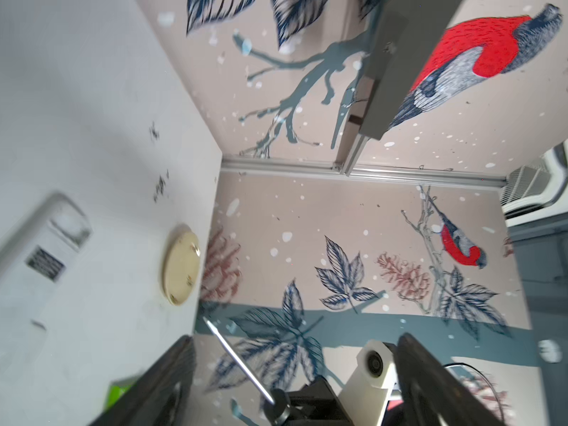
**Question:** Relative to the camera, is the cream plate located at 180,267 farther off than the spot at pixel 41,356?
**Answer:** yes

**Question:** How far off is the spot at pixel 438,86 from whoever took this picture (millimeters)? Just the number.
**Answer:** 474

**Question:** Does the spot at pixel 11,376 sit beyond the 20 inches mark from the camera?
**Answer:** no

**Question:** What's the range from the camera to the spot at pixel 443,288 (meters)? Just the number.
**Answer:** 0.692

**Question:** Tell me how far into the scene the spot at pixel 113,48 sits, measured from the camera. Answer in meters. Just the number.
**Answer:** 0.315

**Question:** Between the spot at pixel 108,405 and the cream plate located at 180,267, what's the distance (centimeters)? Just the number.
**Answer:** 23.2

